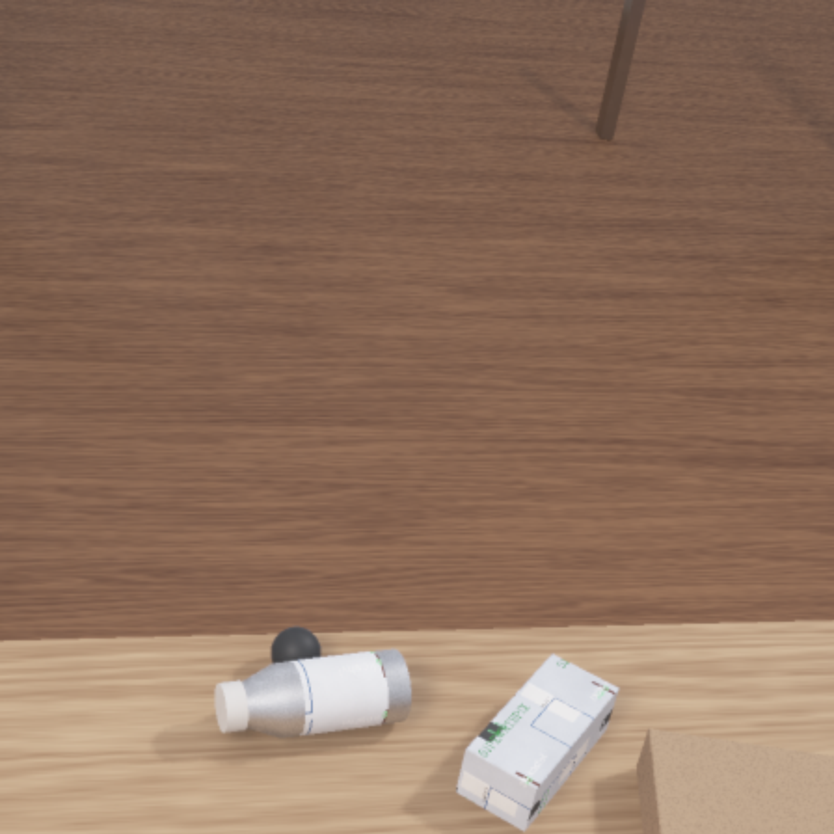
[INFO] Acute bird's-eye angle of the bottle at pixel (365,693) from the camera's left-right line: 20°
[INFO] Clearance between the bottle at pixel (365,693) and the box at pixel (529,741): 4.9 cm
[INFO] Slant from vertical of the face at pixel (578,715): 89°
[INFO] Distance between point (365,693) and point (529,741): 10.3 cm
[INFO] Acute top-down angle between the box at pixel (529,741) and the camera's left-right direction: 58°
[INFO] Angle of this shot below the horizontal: 33°
